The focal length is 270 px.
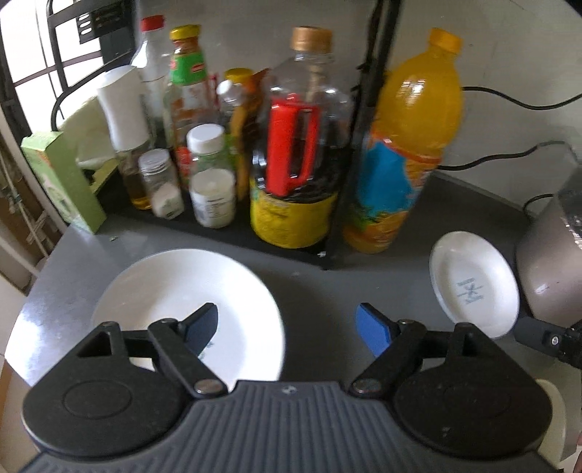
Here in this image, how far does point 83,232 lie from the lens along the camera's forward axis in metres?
0.334

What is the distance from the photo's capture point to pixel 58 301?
26.6cm

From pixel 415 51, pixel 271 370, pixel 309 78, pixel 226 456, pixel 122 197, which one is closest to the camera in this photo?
pixel 226 456

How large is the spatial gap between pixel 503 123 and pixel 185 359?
487 millimetres

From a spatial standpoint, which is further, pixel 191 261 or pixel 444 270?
pixel 444 270

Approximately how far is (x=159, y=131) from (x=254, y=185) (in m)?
0.185

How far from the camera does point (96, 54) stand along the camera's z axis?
35.2 cm

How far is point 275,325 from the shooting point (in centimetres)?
25.3

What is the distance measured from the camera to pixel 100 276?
0.298m

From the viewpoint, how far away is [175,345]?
77mm

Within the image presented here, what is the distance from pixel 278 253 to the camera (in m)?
0.334

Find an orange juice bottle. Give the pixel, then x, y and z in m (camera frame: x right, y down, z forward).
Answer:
[404, 146], at (0.106, -0.088, 0.219)

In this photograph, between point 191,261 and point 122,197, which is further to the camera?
point 122,197

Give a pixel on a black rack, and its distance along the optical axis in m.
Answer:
[291, 251], 0.321 m

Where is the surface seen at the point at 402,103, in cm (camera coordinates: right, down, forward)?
(9.6, -11.8, 19.2)

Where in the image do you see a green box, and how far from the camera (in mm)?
[62, 178], 245 mm

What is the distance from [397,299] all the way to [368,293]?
0.041m

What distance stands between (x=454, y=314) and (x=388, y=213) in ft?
0.536

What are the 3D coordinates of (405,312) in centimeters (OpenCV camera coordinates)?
(14.7, 8.7, 30.9)

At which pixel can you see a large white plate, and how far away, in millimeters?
[175,291], 289 millimeters

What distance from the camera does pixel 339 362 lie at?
0.269 metres
